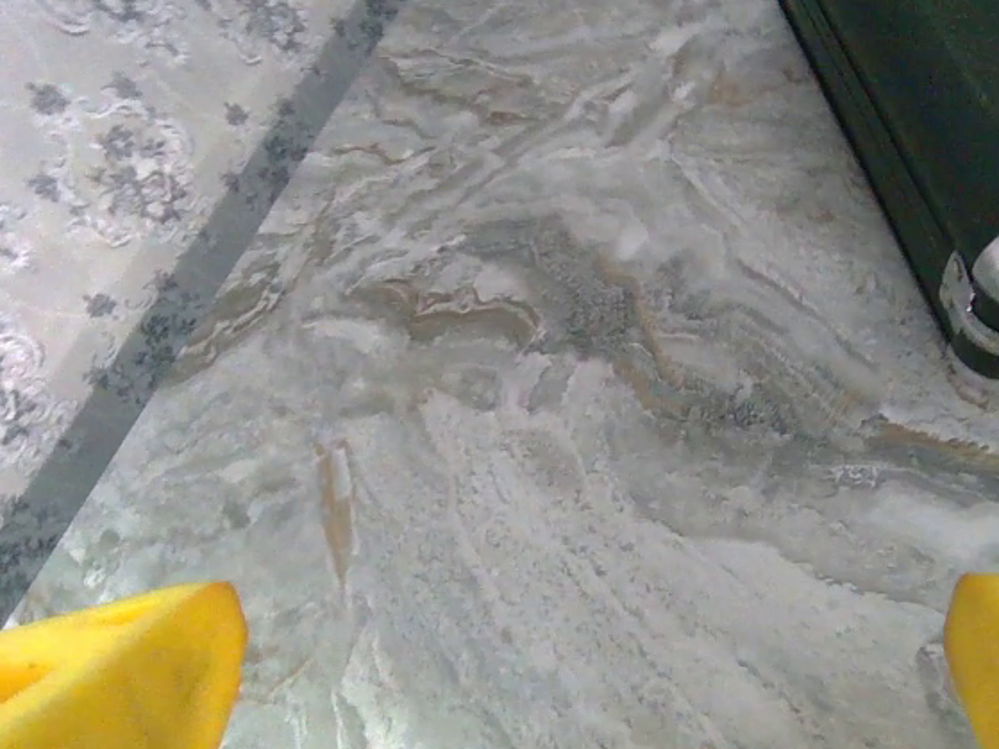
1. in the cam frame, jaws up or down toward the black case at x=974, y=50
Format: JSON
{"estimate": "up"}
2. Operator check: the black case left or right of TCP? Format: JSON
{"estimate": "right"}
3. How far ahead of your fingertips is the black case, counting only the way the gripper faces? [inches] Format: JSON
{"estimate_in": 4.6}
